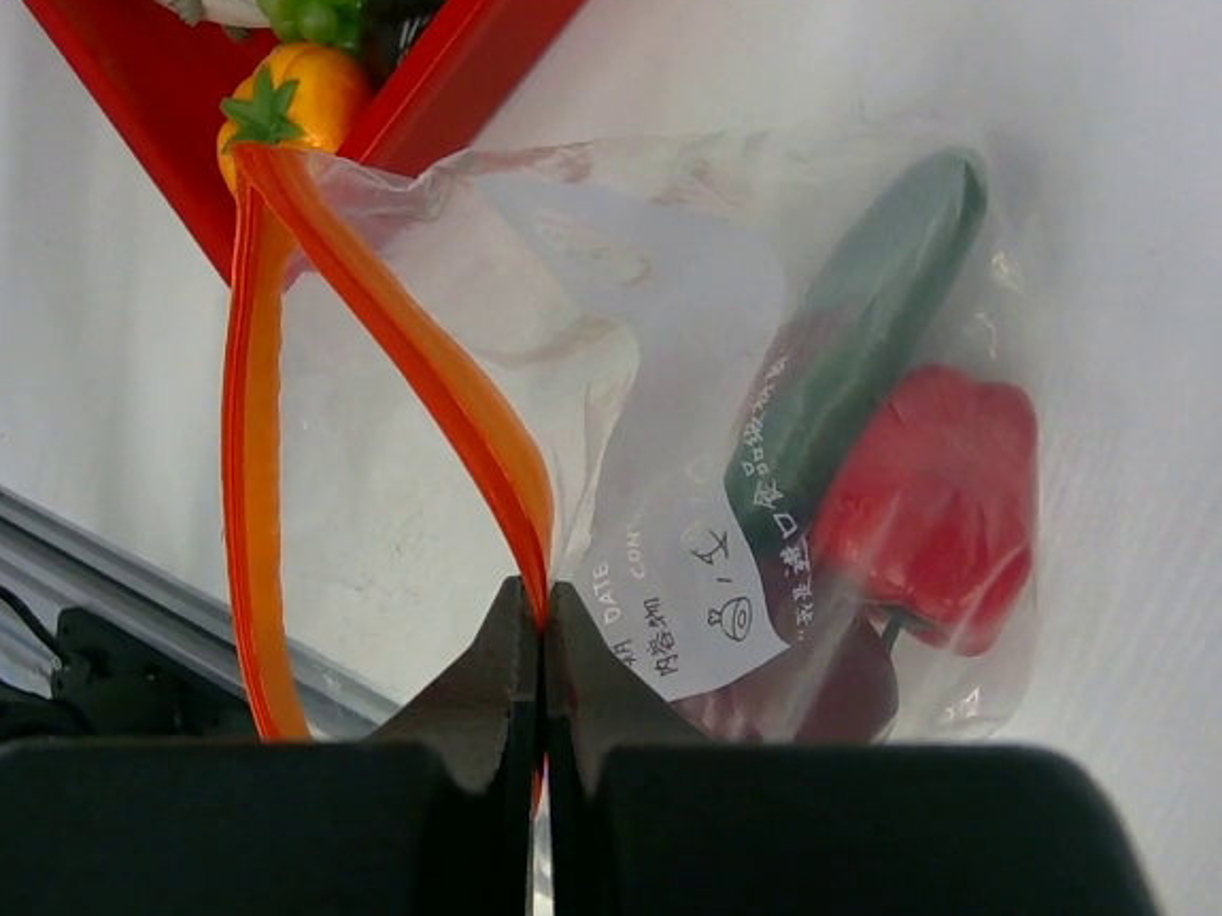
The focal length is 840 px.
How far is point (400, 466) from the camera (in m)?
0.426
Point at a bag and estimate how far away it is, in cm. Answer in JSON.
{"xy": [823, 460], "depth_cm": 29.8}
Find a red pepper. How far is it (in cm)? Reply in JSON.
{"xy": [927, 521], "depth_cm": 29.3}
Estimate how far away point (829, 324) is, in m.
0.311
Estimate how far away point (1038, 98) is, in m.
0.292
